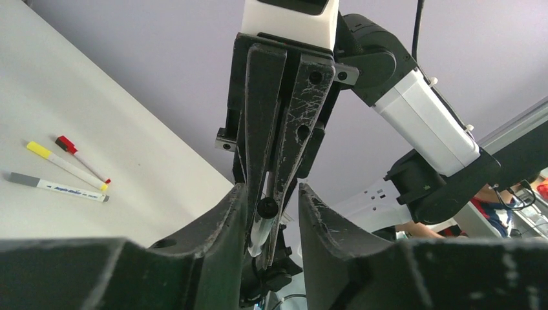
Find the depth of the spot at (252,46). It's roughly 6.1 inches from the lens.
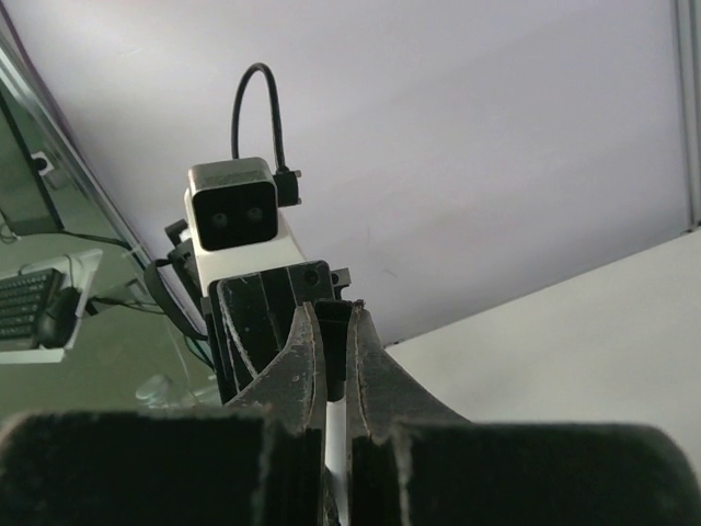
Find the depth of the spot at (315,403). It's roughly 3.1 inches from the lens.
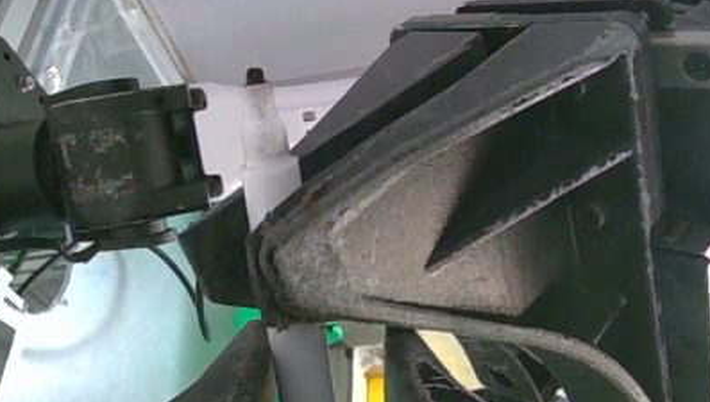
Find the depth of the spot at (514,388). It's roughly 8.1 inches from the lens.
